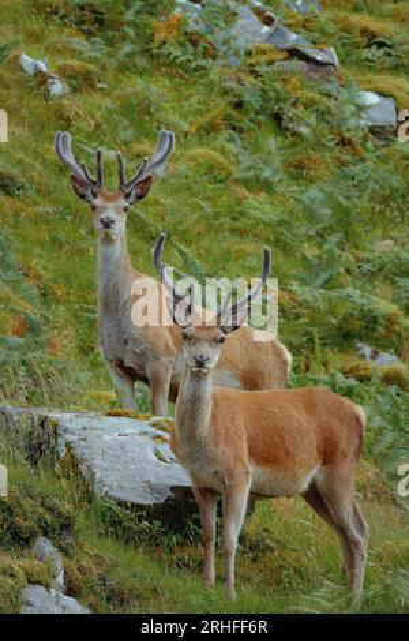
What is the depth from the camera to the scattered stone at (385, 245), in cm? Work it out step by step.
Edges: (373, 246), (395, 244)
Physical size across the view ≈ 28.1 cm
Apparent size = sqrt((395 - 373)^2 + (246 - 244)^2) = 22 px
Focal length ≈ 1440 px
Depth = focal length * physical size / apparent size = 1440 * 28.1 / 22 = 1839.3 cm
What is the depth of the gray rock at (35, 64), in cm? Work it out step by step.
Edges: (19, 60), (48, 71)
Physical size across the view ≈ 41.7 cm
Apparent size = sqrt((48 - 19)^2 + (71 - 60)^2) = 31 px
Depth = focal length * physical size / apparent size = 1440 * 41.7 / 31 = 1937.0 cm
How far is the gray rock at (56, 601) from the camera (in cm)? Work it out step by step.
Edges: (20, 610), (91, 612)
Physical size across the view ≈ 41.0 cm
Apparent size = sqrt((91 - 20)^2 + (612 - 610)^2) = 71 px
Depth = focal length * physical size / apparent size = 1440 * 41.0 / 71 = 831.5 cm
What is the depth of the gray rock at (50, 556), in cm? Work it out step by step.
Edges: (36, 539), (65, 589)
Physical size across the view ≈ 35.9 cm
Apparent size = sqrt((65 - 36)^2 + (589 - 539)^2) = 58 px
Depth = focal length * physical size / apparent size = 1440 * 35.9 / 58 = 891.3 cm
